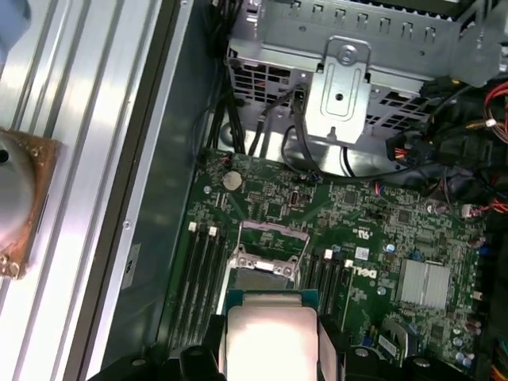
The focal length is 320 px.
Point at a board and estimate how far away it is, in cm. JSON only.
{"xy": [373, 232], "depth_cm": 32.2}
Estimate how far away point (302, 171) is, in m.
0.319
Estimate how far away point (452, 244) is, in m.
0.319
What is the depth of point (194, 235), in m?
0.319
